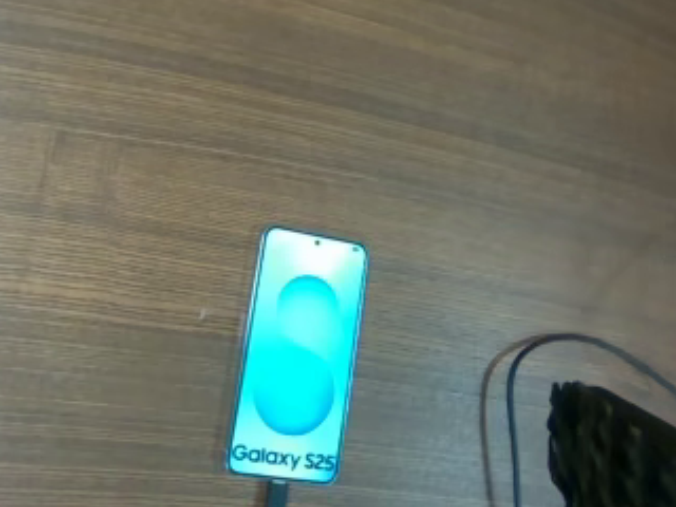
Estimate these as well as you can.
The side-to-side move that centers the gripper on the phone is three centimetres to the right.
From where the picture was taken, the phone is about forty-one centimetres away.
